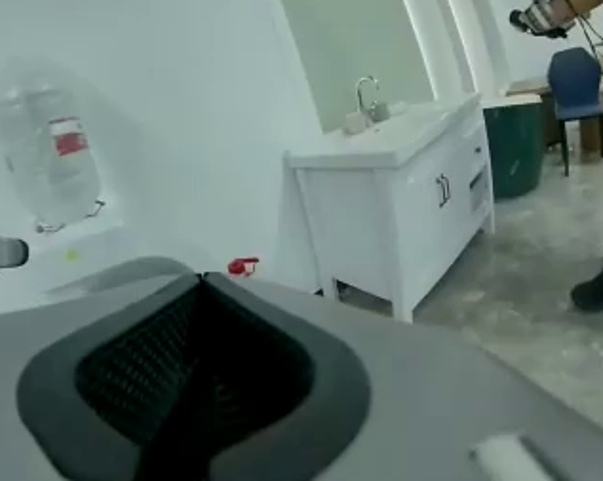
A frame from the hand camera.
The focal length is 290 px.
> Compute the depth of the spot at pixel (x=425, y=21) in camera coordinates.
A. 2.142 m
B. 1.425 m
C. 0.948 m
A.
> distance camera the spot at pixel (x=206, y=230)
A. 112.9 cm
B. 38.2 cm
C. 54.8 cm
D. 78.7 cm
A.
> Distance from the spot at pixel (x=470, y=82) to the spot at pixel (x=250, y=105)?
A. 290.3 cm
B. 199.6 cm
A.
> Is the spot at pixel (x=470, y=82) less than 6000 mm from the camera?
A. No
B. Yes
B.
